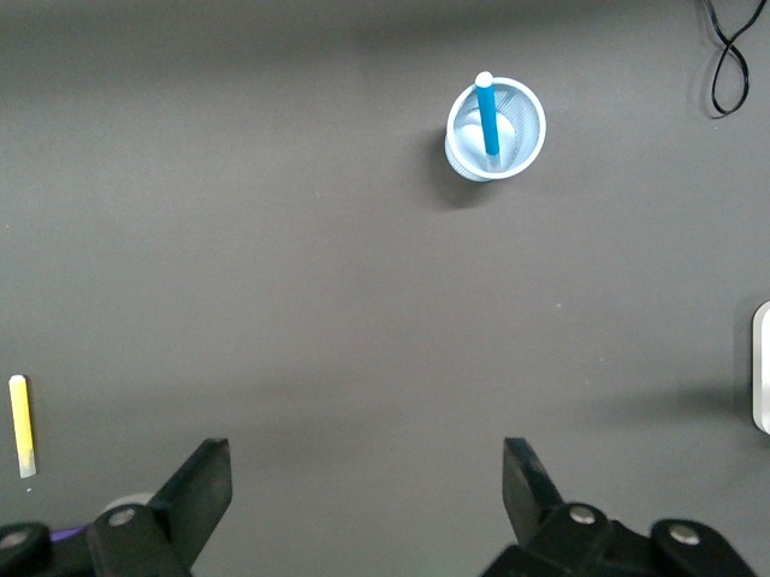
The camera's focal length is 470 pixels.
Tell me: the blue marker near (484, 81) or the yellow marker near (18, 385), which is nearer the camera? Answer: the blue marker
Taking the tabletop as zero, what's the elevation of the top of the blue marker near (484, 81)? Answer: 114 millimetres
